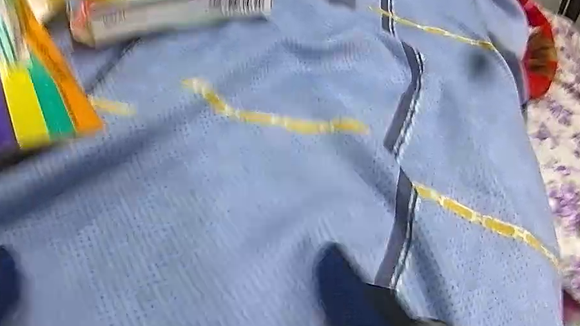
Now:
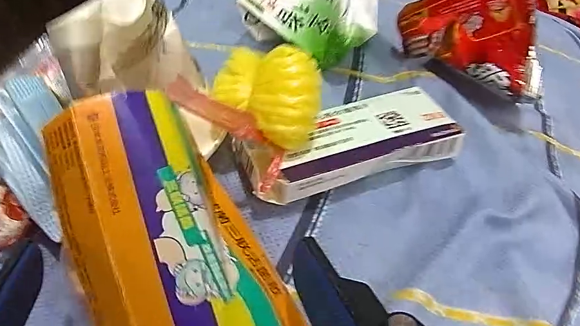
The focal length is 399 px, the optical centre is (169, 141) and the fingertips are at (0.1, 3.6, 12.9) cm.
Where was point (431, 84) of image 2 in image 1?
out of view
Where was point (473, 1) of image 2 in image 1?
out of view
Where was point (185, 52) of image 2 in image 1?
out of view
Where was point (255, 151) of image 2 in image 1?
[75, 5]
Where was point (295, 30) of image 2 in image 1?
out of view
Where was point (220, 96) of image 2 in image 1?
out of view
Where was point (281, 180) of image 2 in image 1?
[89, 19]
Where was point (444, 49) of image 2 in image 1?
out of view
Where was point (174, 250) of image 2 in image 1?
out of view
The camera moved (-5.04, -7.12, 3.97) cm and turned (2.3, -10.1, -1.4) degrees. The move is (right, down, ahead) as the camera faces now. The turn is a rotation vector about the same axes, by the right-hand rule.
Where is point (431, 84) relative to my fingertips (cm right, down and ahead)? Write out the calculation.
In image 1: out of view, so can't triangulate
Depth: about 20.0 cm
Right of the camera: about 15.7 cm
Down from the camera: about -3.4 cm
Offset = (right, down, depth) - fingertips = (15.7, -3.4, 20.0) - (0.1, 3.6, 12.9) = (15.6, -7.0, 7.1) cm
Is that point where the fingertips would close? no
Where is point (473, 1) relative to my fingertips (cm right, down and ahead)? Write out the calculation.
In image 1: out of view, so can't triangulate
Depth: about 18.4 cm
Right of the camera: about 19.0 cm
Down from the camera: about -8.8 cm
Offset = (right, down, depth) - fingertips = (19.0, -8.8, 18.4) - (0.1, 3.6, 12.9) = (18.9, -12.4, 5.5) cm
Is that point where the fingertips would close? no
